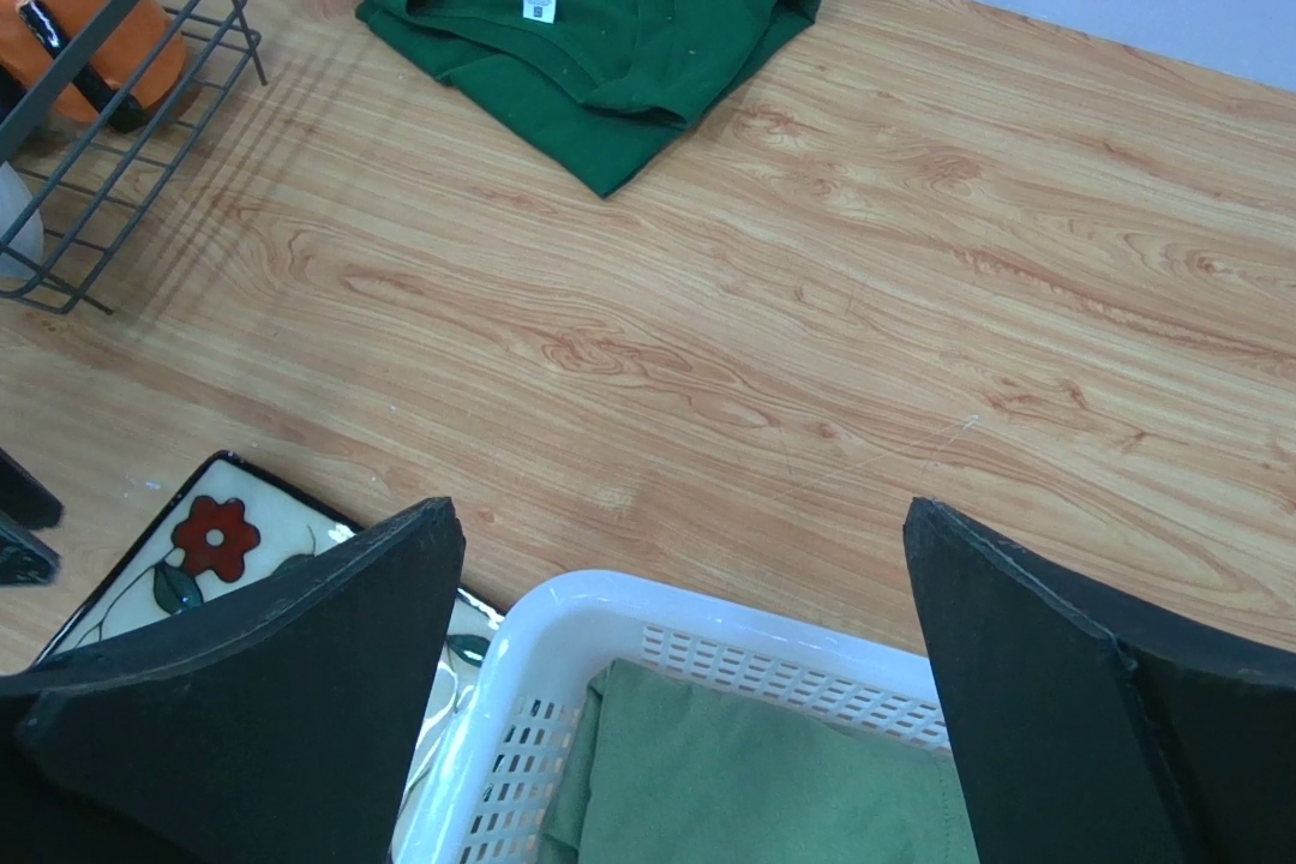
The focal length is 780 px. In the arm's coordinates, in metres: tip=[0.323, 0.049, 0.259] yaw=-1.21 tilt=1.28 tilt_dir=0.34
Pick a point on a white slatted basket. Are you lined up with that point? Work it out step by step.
White slatted basket: at (597, 616)
Spot straight below the gripper: (673, 626)
Error right in the picture ≈ -0.027 m
Error up in the picture ≈ 0.005 m
Picture right, in the arm's axes = (cos(yaw), sin(yaw)) = (cos(-1.21), sin(-1.21)) = (0.353, -0.936)
Picture up, in the arm's axes = (-sin(yaw), cos(yaw)) = (0.936, 0.353)
Move = error right * picture right + error up * picture up = -0.027 * (0.353, -0.936) + 0.005 * (0.936, 0.353) = (-0.005, 0.027) m
Target = tip + move = (0.323, 0.049) + (-0.005, 0.027) = (0.318, 0.076) m
Distance to move = sqrt((-0.005)^2 + 0.027^2) = 0.027 m
Lined up (within 0.02 m)? 0.027 >= 0.02, so no
